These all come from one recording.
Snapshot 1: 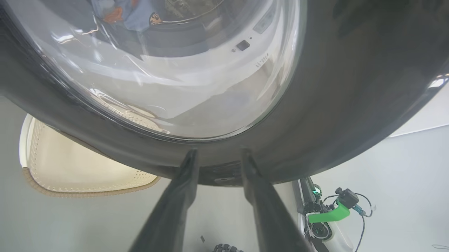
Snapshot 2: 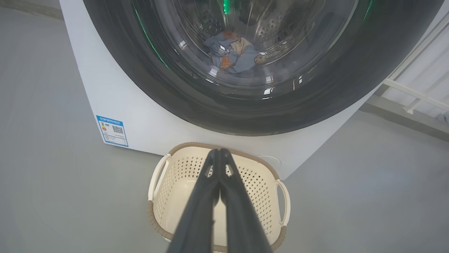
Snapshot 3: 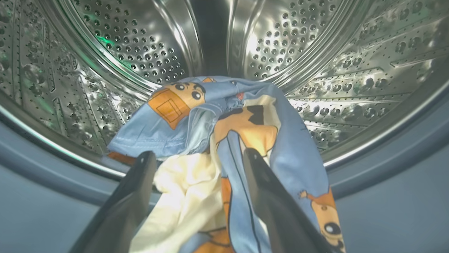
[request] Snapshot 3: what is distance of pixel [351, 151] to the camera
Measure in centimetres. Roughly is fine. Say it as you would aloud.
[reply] Sixteen centimetres
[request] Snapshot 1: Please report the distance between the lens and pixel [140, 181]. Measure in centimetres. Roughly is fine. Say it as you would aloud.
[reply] Fifty-three centimetres
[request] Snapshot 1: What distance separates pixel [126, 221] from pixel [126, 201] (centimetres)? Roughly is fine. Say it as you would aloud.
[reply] Six centimetres
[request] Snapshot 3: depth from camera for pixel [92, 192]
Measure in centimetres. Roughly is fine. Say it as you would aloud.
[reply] Fourteen centimetres
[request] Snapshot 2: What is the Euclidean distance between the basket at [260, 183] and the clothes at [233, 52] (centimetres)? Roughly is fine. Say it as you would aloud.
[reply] Thirty-four centimetres
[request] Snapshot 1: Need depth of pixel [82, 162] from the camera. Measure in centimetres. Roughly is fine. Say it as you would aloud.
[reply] Forty-five centimetres
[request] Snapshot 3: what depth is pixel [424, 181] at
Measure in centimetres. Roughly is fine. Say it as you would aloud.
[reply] Twelve centimetres
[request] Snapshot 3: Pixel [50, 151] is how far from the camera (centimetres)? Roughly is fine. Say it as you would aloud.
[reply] Thirteen centimetres
